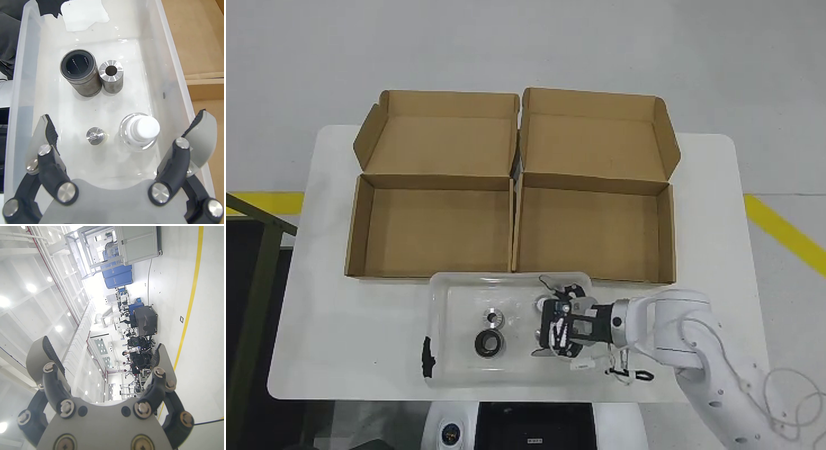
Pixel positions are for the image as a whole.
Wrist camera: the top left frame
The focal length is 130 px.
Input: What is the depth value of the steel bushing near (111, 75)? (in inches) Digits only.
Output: 8.1
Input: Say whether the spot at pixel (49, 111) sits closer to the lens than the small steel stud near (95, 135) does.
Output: Nope
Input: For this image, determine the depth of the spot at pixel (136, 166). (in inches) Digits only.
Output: 8.2
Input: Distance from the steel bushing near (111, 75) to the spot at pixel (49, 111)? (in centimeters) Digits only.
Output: 13.3
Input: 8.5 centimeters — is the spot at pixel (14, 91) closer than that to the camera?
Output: Nope
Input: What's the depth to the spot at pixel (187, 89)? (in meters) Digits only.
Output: 0.127
